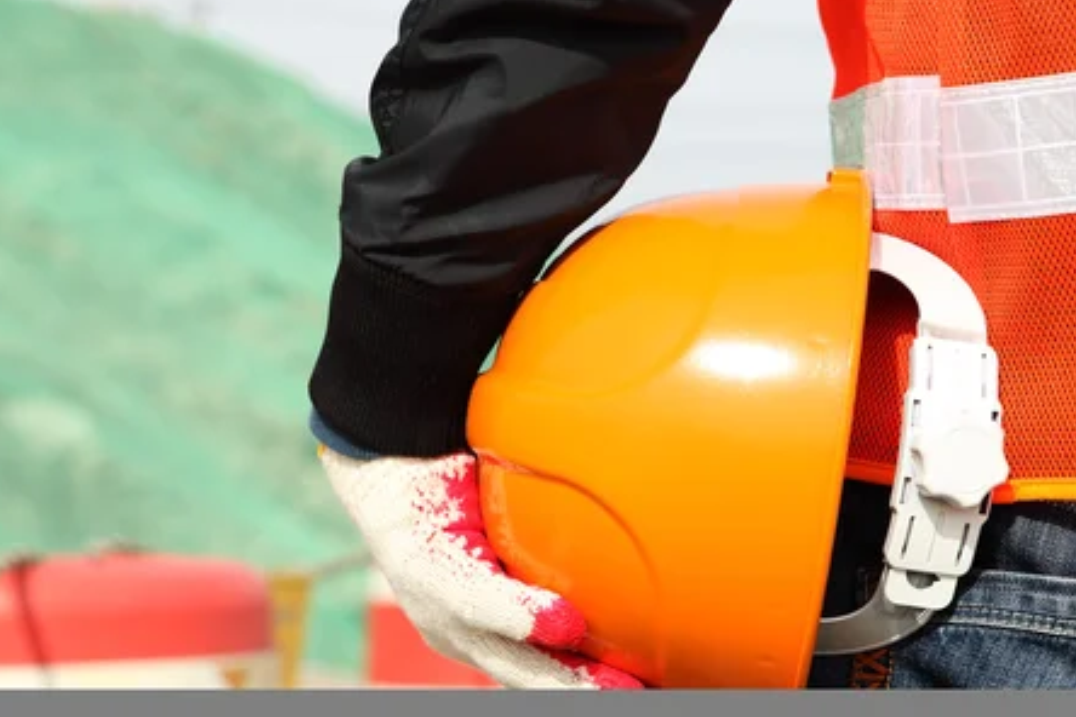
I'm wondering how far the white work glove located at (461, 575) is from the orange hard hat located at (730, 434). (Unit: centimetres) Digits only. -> 15.7
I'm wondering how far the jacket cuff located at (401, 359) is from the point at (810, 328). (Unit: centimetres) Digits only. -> 18.1
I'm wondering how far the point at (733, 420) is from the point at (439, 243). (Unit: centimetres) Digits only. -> 14.3
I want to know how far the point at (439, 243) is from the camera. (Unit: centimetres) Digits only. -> 111.6
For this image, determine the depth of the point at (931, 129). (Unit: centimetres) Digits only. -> 112.2
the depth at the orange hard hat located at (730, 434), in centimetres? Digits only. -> 108.1
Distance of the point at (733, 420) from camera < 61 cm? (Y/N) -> N
